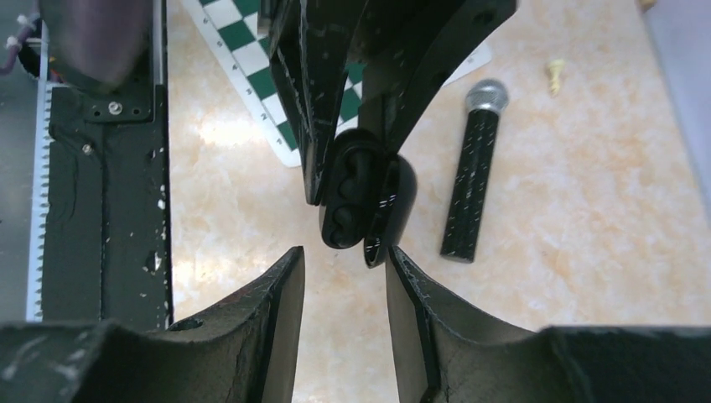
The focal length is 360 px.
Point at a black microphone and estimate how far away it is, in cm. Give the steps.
Pixel: (487, 96)
Endpoints: (452, 259), (491, 79)
Size in pixels = √((491 − 452)² + (259 − 79)²) = 184 px
True size ≈ 22.4 cm
Depth = focal length × true size / size in pixels = 360 × 22.4 / 184 = 43.8 cm
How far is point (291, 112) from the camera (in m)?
0.188
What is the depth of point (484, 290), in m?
0.431
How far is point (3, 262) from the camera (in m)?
0.357
